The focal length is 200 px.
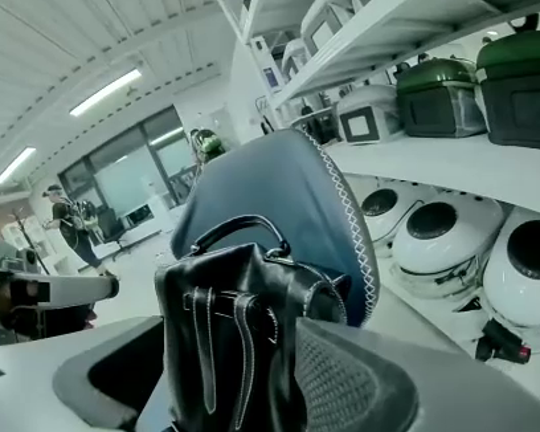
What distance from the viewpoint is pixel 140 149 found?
3.61 meters

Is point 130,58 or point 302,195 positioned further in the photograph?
point 130,58

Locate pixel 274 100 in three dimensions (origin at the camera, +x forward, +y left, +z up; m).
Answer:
(1.015, -0.044, 0.625)

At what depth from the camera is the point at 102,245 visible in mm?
3355

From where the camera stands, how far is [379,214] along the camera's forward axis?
86.0cm

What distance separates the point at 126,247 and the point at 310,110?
4919 mm

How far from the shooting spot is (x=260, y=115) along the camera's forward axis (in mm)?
3894

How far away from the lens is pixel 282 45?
404.0 centimetres

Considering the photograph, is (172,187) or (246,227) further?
(172,187)

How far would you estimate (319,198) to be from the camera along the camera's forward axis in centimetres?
25.7

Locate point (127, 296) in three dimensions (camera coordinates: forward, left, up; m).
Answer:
(1.869, 1.639, -0.961)

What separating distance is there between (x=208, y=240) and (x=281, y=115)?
104.9 cm

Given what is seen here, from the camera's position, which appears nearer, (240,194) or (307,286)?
(307,286)

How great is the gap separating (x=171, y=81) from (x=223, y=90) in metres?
1.09

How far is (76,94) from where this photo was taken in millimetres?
1688

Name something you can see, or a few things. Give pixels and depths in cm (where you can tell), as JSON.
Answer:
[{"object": "arched handle", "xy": [246, 220], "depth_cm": 26.0}, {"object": "bag", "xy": [226, 375]}]

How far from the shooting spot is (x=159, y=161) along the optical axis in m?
3.77

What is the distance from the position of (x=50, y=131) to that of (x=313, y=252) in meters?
4.37
